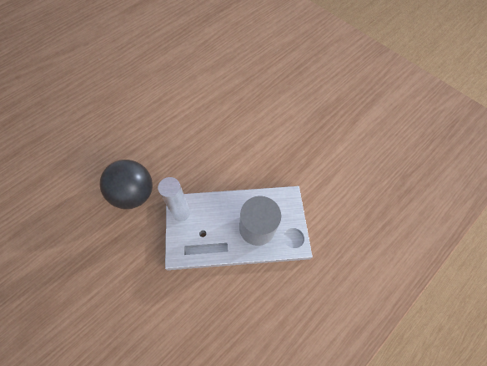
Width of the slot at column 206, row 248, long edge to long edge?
1cm
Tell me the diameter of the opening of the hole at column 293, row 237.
2cm
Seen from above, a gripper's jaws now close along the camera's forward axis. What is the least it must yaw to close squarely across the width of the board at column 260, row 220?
5°
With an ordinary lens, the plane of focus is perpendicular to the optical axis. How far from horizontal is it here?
27°
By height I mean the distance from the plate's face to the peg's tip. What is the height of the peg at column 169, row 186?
7cm
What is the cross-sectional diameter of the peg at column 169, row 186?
2cm
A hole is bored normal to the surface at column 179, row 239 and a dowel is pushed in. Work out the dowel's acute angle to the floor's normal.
0°
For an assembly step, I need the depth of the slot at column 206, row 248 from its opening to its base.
1cm
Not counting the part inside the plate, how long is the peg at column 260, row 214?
4cm
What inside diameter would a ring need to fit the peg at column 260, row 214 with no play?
4cm
